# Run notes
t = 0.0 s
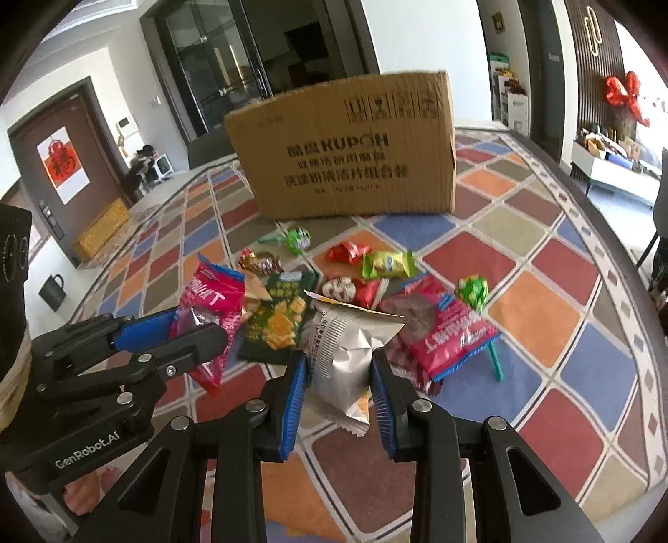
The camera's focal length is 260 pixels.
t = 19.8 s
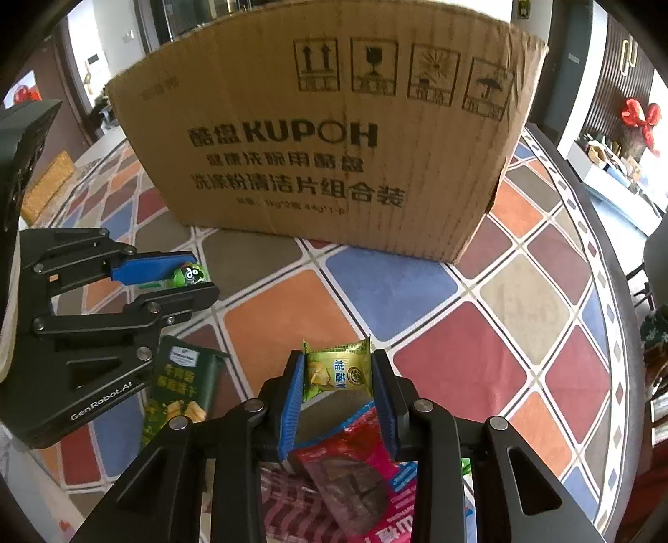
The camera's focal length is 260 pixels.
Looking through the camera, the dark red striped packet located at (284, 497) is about 4 inches away.
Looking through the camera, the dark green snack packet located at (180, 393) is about 5 inches away.
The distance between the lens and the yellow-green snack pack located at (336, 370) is 4 inches.
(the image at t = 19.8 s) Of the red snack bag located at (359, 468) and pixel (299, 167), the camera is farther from pixel (299, 167).
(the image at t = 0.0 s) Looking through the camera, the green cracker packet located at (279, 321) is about 8 inches away.
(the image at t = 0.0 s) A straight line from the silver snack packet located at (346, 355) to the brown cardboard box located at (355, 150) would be 7 inches long.
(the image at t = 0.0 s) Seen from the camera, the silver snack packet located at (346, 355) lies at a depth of 4 inches.
